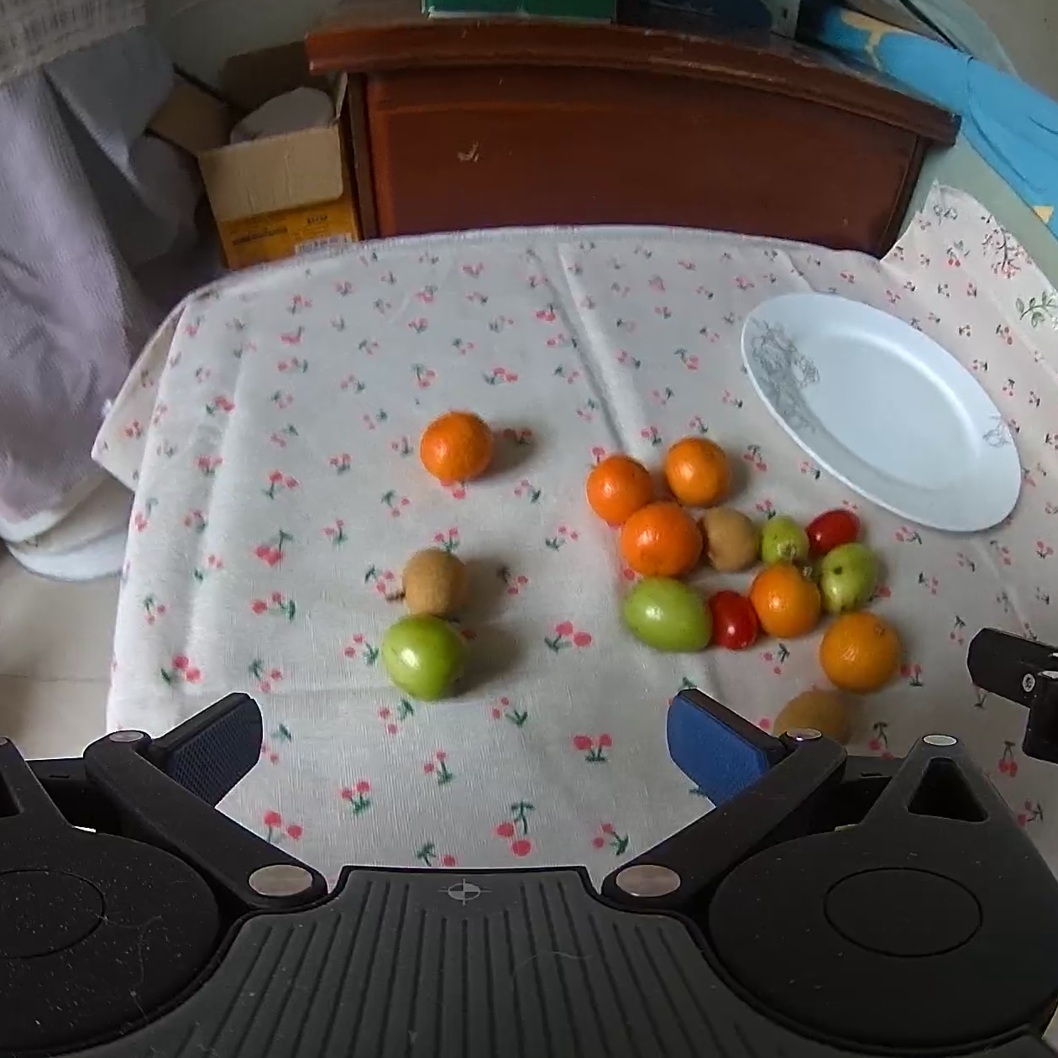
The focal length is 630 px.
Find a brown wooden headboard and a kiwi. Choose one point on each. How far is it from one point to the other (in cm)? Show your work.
Brown wooden headboard: at (624, 142), depth ≈ 35.3 cm
Kiwi: at (435, 581), depth ≈ 23.0 cm
Offset across the image ≈ 31.2 cm
Depth offset = 35.3 - 23.0 = 12.3 cm
Distance = √(offset across the image² + depth offset²) = √(31.2² + 12.3²) = 33.5 cm
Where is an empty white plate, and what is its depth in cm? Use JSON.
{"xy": [885, 411], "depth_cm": 31.3}
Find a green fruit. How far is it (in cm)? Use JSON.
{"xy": [424, 656], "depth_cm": 21.1}
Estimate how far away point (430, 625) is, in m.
0.217
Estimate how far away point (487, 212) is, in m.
0.394
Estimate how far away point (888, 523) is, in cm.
27.0
